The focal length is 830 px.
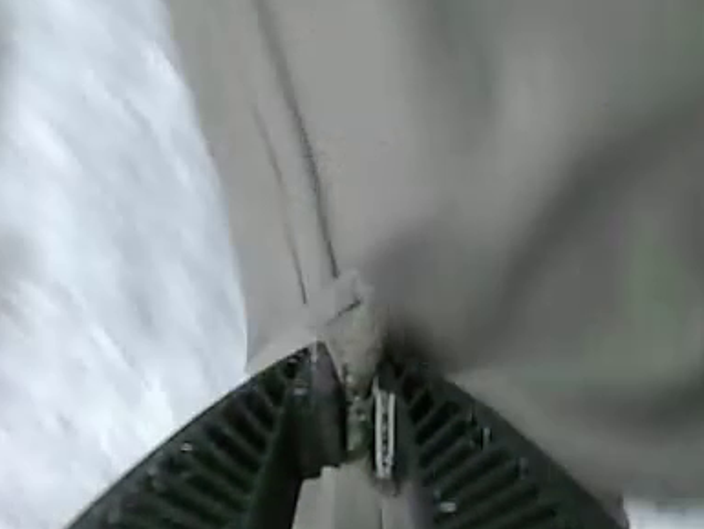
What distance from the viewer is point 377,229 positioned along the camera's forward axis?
0.155 m

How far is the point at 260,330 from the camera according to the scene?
0.165 metres

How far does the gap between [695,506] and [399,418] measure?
7.3 centimetres

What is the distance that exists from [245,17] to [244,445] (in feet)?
0.276

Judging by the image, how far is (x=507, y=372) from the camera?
6.17 inches

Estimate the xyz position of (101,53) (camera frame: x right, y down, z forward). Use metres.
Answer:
(-0.048, -0.041, 0.162)

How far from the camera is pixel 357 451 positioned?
126 millimetres

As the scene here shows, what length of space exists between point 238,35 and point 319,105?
0.020 metres

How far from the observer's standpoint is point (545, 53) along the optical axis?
14.8cm

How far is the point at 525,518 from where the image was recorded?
9.2 cm

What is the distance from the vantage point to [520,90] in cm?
14.9

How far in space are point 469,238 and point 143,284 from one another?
6.6 cm

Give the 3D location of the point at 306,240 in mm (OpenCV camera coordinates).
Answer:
(-9, -5, 157)

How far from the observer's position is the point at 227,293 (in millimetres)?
166

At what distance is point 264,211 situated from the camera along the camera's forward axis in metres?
0.159

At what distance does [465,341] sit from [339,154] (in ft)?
0.139

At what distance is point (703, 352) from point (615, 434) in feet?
0.072

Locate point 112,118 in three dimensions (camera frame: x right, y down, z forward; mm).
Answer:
(-47, -29, 164)
